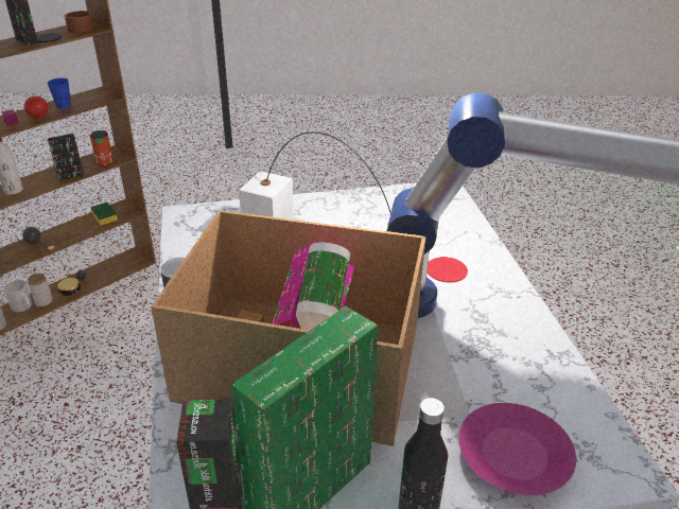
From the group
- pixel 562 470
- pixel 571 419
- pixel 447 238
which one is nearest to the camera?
pixel 562 470

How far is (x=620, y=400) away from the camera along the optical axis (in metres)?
2.251

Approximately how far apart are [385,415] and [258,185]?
0.690 meters

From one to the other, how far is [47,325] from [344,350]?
2001mm

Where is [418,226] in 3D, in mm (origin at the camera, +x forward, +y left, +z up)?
(1238, -145, 52)

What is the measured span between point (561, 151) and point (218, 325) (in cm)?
63.0

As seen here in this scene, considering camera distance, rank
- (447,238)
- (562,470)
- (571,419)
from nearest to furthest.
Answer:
(562,470) < (571,419) < (447,238)

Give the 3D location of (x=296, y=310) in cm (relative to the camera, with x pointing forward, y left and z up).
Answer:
(110.9, 7.2, -9.3)

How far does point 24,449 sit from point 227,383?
1286mm

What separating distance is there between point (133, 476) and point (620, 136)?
161.7cm

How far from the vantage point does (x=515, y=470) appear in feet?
3.497

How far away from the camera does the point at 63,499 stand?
1.894m

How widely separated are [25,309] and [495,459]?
2101mm

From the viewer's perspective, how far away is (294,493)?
3.028 ft

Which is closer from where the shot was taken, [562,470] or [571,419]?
[562,470]

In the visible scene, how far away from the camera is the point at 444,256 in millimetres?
1544

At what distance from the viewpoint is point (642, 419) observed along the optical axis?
7.174ft

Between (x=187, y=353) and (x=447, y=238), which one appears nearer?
(x=187, y=353)

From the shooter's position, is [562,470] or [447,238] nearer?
[562,470]

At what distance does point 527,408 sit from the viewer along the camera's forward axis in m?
1.148

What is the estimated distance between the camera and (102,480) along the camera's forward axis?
1.950 metres

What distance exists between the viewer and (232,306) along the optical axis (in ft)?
4.533

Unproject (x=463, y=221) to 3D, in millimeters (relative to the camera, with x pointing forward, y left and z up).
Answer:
(1666, -305, 83)
